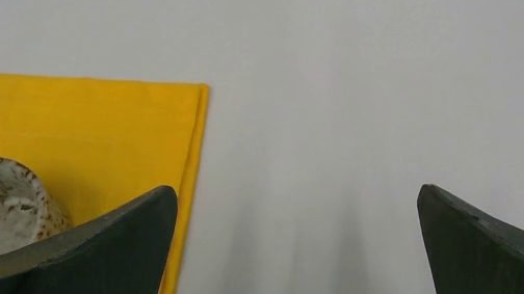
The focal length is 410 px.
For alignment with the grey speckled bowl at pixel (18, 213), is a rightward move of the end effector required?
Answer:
No
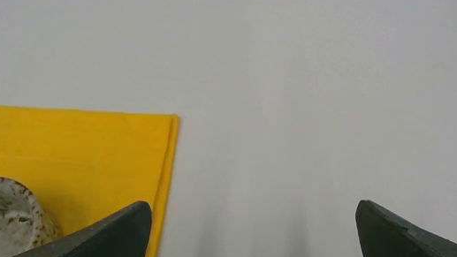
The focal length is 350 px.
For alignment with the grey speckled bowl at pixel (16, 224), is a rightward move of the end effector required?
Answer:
No
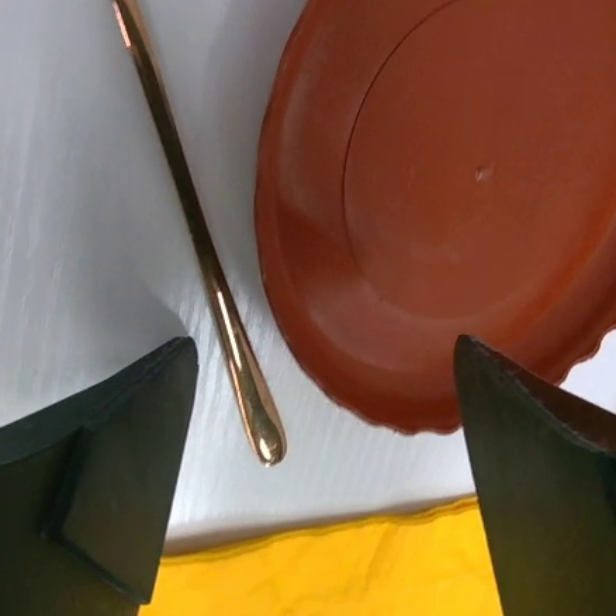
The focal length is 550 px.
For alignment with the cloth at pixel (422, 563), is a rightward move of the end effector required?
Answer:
Yes
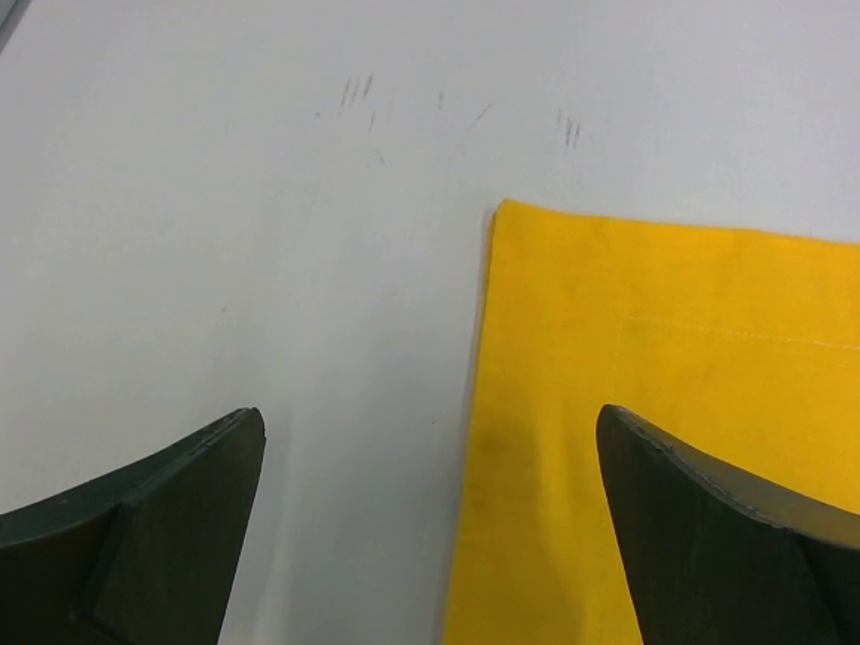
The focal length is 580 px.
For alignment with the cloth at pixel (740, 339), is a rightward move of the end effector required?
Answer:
Yes
